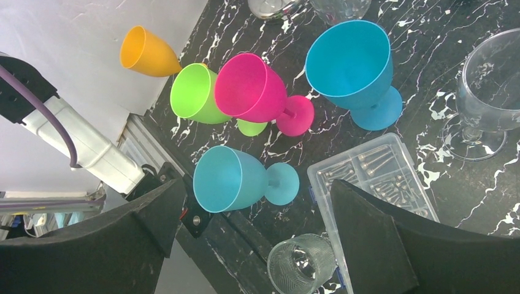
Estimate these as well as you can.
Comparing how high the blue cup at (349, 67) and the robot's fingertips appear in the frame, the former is higher.
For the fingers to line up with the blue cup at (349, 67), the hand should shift 11.4 centimetres right.
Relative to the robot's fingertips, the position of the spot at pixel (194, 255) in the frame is lower.
